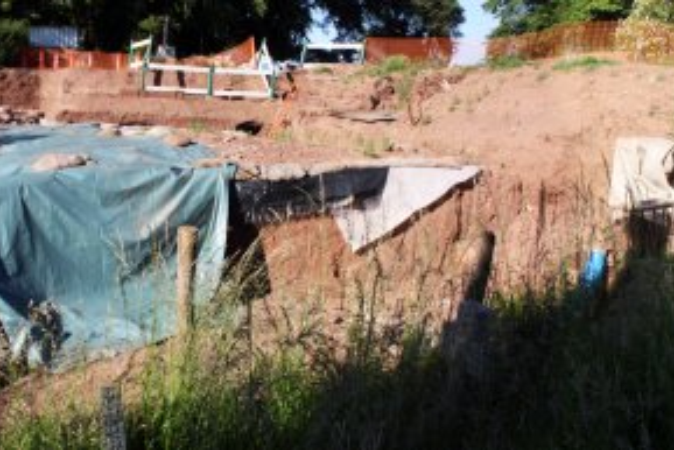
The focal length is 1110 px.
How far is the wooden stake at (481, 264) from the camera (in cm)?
583.6
